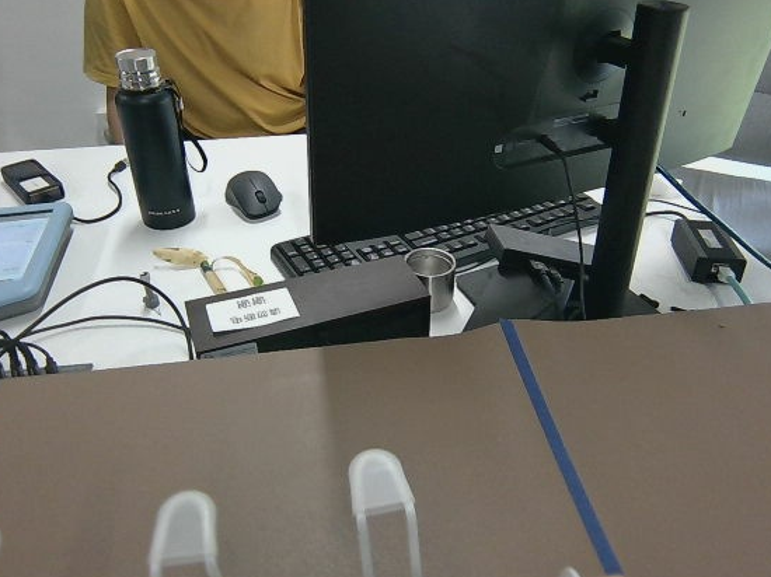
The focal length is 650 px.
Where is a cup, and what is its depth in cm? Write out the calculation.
Pixel: (432, 265)
Edges: (424, 248), (451, 302)
Apparent size = √((451 - 424)² + (302 - 248)²) = 60 px
Actual size ≈ 6.7 cm
Distance = focal length × actual size / apparent size = 650 × 6.7 / 60 = 72.6 cm
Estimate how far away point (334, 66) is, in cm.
48.8
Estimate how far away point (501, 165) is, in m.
0.60
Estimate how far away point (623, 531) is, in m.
0.38
